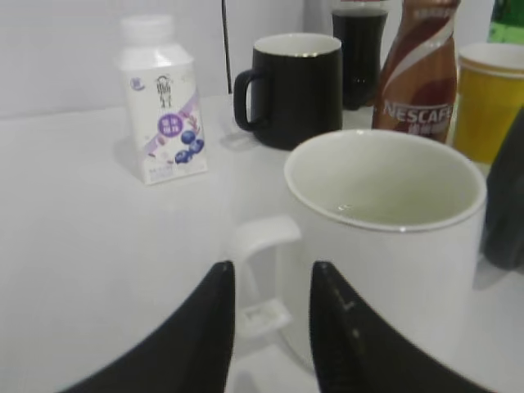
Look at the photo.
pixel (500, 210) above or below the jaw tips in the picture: above
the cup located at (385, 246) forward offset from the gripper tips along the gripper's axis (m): 0.024
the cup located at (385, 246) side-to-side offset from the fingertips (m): right 0.040
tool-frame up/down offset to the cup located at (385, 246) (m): up 0.005
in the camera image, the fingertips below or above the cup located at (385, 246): below
